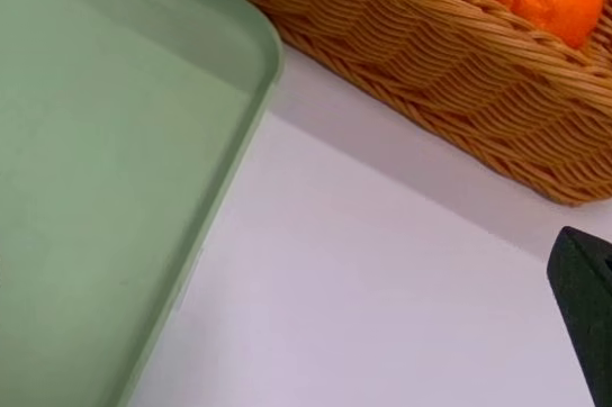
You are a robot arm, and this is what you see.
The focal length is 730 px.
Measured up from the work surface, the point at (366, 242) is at 0 mm.
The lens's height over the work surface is 244 mm.
